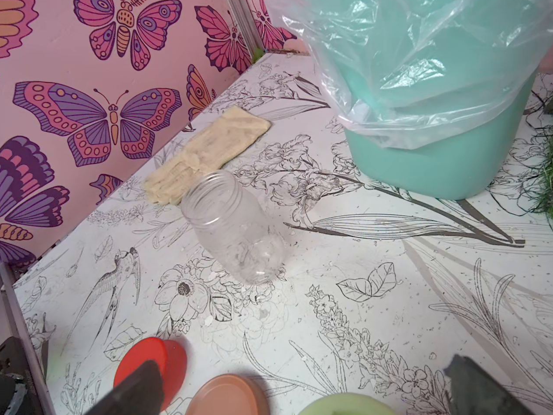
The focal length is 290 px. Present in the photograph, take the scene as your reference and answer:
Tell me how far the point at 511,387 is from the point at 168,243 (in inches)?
17.61

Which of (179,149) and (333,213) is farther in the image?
(179,149)

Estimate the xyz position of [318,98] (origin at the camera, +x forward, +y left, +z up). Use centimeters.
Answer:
(56.4, -8.4, 19.6)

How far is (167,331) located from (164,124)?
0.509 m

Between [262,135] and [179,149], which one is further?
[179,149]

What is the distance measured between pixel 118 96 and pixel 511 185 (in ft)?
2.361

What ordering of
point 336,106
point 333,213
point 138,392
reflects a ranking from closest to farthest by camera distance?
1. point 138,392
2. point 336,106
3. point 333,213

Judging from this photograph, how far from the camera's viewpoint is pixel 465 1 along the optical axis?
0.170 metres

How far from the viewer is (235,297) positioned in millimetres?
371

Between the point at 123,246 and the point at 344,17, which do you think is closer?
the point at 344,17

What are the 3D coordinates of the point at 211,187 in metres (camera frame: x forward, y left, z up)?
(0.303, 0.063, 0.018)

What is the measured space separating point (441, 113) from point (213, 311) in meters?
0.320

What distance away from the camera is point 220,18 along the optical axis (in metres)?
0.752

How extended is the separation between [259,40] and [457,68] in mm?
718

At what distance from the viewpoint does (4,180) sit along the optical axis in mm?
584

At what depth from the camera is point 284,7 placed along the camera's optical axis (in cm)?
22.4

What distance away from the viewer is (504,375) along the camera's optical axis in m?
0.223

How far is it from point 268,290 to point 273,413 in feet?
0.391

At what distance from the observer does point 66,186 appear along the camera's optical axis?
0.651 metres

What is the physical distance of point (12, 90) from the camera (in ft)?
1.816

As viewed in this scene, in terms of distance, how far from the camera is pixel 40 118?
58.9 cm

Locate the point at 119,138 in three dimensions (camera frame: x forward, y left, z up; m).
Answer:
(0.686, 0.341, 0.140)

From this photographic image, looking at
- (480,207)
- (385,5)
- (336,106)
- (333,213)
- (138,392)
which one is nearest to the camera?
(138,392)
